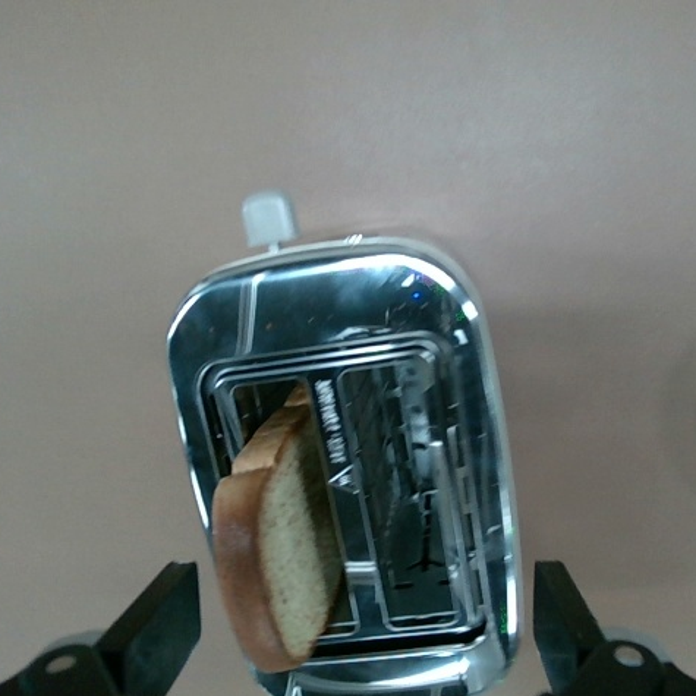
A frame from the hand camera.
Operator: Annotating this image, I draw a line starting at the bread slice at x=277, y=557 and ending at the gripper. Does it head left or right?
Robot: Right.
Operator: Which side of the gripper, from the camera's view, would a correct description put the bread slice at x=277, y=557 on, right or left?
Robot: Left.
